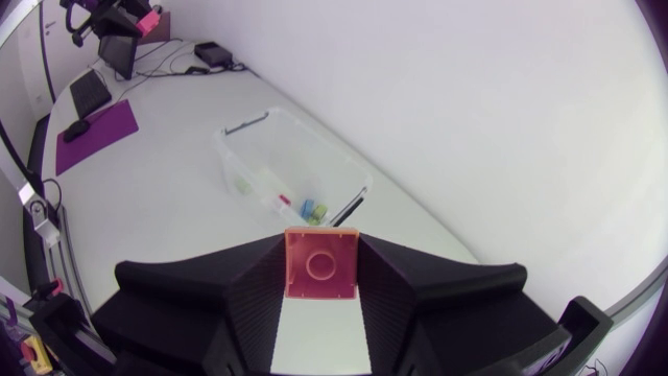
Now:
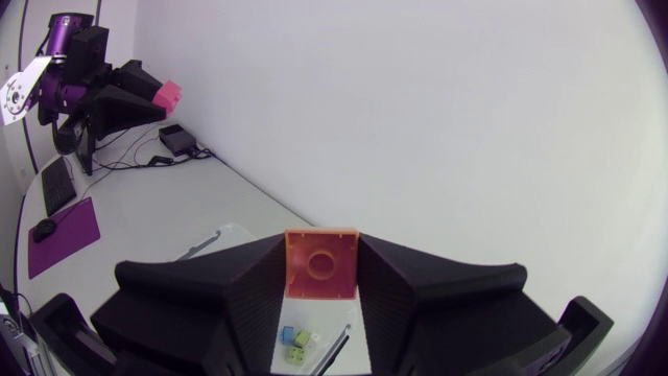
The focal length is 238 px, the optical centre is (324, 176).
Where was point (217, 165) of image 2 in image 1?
[250, 78]
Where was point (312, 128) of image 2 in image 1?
[346, 52]
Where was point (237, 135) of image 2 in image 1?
[275, 52]
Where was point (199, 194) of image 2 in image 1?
[235, 99]
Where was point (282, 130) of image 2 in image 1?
[319, 51]
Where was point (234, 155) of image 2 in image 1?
[268, 70]
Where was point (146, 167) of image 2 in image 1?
[183, 75]
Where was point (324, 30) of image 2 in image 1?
out of view
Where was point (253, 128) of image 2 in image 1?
[291, 48]
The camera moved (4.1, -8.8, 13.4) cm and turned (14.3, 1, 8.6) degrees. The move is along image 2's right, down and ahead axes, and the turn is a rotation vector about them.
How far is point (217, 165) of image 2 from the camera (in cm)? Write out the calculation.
Match in image 1: (250, 78)
Lens distortion: too large to triangulate
Depth ≈ 88.5 cm
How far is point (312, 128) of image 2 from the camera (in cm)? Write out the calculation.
Match in image 1: (346, 52)
Lens distortion: too large to triangulate
Depth ≈ 59.8 cm
